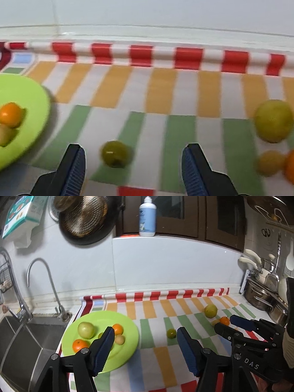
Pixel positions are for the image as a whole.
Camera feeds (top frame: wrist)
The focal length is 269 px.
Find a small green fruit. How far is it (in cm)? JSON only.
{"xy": [116, 153], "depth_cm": 26.4}
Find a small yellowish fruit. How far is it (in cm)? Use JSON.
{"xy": [271, 163], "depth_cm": 23.5}
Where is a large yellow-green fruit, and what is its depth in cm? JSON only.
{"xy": [274, 119], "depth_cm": 26.3}
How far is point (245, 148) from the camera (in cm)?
27.8
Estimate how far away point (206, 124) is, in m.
0.318
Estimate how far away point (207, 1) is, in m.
0.381
